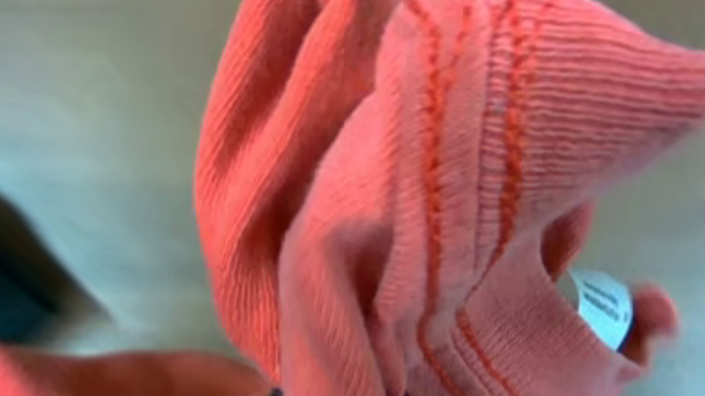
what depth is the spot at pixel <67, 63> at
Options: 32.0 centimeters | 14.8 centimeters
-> 32.0 centimeters
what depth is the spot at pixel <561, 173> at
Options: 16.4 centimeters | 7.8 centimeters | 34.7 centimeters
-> 7.8 centimeters
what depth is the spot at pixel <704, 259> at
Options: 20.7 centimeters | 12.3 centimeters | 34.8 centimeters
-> 34.8 centimeters
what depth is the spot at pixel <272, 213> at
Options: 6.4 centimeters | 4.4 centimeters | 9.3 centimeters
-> 9.3 centimeters
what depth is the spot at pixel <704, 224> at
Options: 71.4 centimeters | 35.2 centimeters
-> 35.2 centimeters
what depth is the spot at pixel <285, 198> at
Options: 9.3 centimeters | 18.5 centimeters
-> 9.3 centimeters
